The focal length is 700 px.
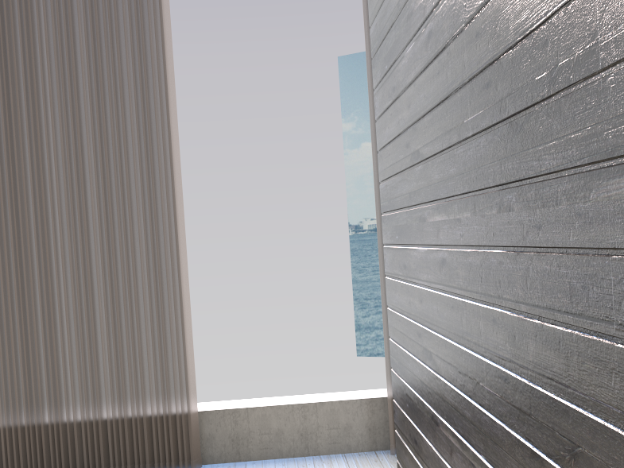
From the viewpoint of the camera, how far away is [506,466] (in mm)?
1511

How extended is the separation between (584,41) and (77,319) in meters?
2.74

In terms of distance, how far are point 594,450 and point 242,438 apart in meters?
2.49

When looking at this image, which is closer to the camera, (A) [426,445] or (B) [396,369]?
(A) [426,445]

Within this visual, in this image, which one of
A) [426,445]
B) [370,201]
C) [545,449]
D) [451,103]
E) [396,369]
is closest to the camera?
[545,449]

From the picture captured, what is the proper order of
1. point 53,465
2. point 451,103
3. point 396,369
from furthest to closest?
1. point 53,465
2. point 396,369
3. point 451,103

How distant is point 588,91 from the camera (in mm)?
1051

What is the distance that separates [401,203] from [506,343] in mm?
1051

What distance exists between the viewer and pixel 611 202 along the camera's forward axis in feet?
3.28

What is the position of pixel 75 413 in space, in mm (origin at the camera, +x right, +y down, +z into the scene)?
(-1104, 837, 3236)

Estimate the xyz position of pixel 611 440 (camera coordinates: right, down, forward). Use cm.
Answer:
(44, 30, 104)

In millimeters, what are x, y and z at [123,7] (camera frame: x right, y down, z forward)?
(-872, -1047, 3273)

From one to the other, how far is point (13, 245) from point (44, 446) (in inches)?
37.2

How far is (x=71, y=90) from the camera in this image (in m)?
3.26

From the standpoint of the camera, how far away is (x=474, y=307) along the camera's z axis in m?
1.68

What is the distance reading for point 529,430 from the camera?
137cm

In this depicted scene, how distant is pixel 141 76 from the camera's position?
3274 mm

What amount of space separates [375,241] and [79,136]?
31.1m

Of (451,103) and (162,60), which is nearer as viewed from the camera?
(451,103)

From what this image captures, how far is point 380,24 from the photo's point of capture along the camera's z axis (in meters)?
2.65

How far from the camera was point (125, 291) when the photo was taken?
128 inches

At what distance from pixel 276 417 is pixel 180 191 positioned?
118cm

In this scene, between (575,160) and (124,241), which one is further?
(124,241)
